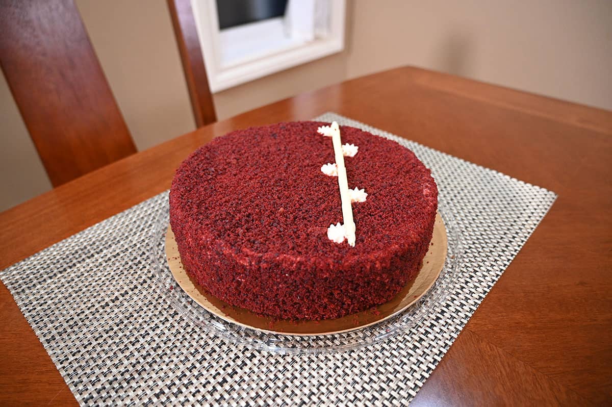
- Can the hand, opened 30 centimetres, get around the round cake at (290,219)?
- yes
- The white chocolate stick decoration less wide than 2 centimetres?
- yes
